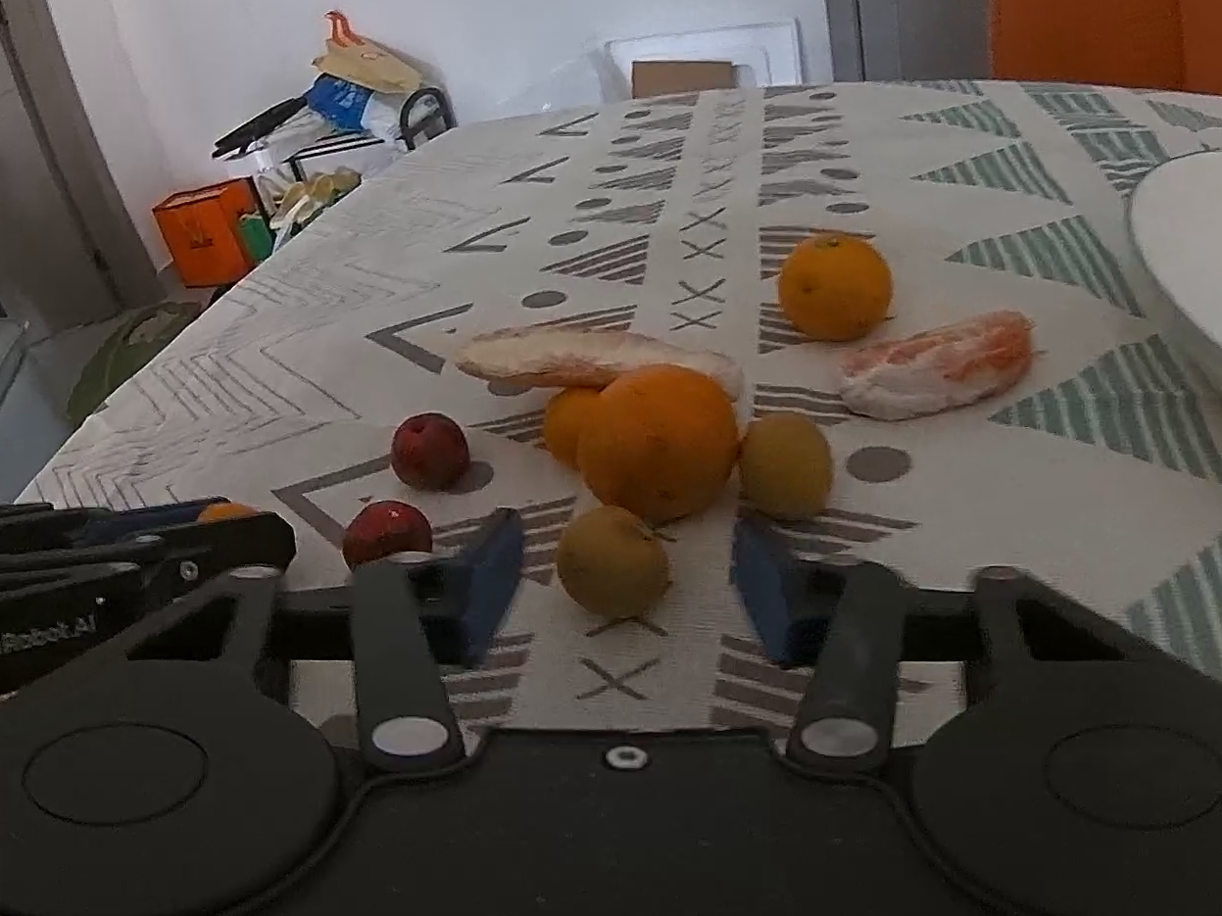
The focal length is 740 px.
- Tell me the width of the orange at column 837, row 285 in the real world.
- 3.9 cm
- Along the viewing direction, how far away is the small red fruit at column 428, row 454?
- 21.7 cm
